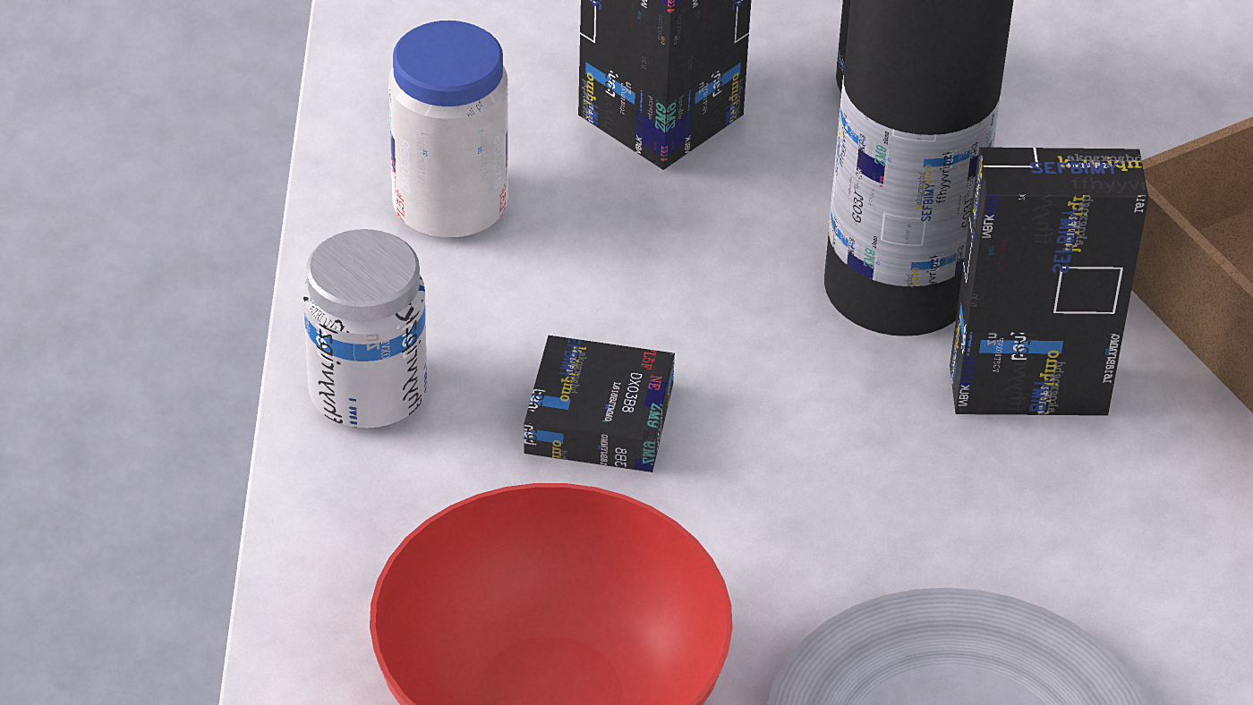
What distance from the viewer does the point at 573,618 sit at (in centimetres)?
175.1

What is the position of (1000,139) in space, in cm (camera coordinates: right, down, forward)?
(23.2, -13.2, 204.5)

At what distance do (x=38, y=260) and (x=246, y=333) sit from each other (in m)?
0.235

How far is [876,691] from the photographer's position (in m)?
1.724

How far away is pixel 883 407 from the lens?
1.877 meters

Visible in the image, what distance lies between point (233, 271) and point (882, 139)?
5.041ft

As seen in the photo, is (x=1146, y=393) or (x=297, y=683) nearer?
(x=297, y=683)

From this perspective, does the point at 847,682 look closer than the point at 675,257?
Yes

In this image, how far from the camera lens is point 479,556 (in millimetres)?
1745

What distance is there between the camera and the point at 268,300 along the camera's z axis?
10.614 ft

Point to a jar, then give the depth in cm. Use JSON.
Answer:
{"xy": [365, 328], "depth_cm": 179.5}

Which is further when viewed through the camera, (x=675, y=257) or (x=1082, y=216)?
(x=675, y=257)

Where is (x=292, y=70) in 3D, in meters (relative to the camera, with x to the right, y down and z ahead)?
(-0.353, -0.298, 3.483)

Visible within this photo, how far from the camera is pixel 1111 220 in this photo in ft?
5.806

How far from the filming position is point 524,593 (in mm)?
1753

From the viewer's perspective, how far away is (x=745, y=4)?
198.7 centimetres

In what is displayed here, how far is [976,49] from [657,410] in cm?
26.6

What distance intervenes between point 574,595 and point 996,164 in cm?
32.4
